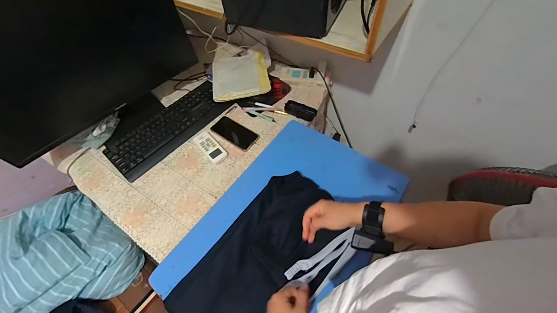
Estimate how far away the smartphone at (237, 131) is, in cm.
80.7
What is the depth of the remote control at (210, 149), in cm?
77.9
